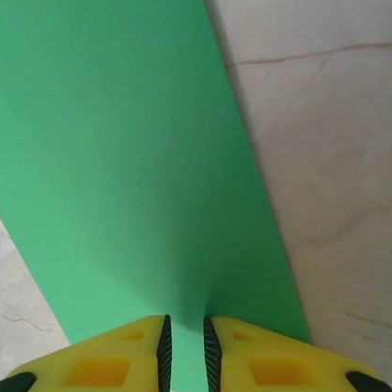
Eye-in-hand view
Q: fingertip offset to the green paper near (x=104, y=158) in gripper frame in millimetres? Leave out the unit. Use signs: + is left and up and forward.
=> [20, 43, 11]
